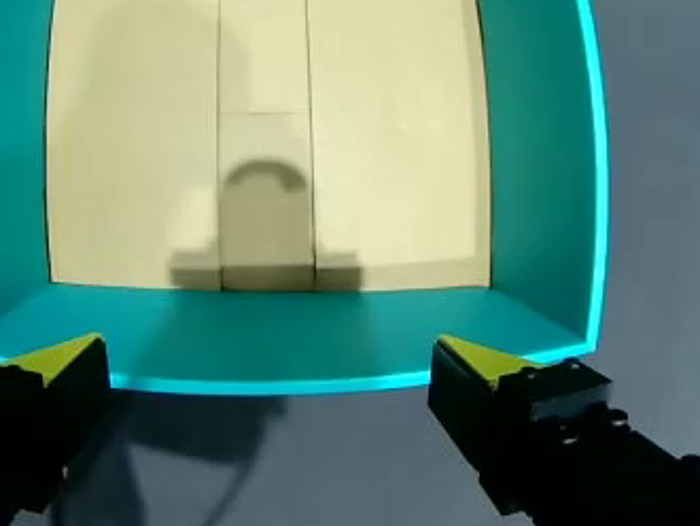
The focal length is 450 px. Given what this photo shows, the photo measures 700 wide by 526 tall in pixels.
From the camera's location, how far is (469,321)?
280mm

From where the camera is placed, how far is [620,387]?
1.392 feet

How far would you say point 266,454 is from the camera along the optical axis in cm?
36.5

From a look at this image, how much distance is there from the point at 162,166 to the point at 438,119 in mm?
213

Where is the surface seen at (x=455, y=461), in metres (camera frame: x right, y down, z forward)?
(0.105, 0.195, 0.400)

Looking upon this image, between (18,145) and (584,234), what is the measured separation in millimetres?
372

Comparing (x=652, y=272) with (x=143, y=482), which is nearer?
(x=143, y=482)

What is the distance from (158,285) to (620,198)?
0.419m

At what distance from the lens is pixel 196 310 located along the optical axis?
28.4cm

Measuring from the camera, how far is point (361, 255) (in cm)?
34.0

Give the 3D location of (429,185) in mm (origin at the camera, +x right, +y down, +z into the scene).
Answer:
(62, -58, 340)

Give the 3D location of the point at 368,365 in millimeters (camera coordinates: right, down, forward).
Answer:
(10, 52, 225)

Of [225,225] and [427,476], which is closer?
[225,225]

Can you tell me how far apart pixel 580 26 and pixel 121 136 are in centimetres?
31.8

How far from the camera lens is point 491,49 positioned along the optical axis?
0.314 metres

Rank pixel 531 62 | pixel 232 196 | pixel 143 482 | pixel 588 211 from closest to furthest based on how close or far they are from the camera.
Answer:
pixel 588 211 < pixel 531 62 < pixel 232 196 < pixel 143 482

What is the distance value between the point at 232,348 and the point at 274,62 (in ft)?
0.672

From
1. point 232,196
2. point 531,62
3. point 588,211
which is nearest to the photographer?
point 588,211

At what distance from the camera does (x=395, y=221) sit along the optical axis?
34.0 centimetres

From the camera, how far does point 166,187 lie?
0.306 meters

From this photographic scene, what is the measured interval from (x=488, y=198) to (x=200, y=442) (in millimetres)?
315

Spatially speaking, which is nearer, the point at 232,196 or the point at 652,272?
the point at 232,196

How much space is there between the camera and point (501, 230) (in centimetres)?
34.0
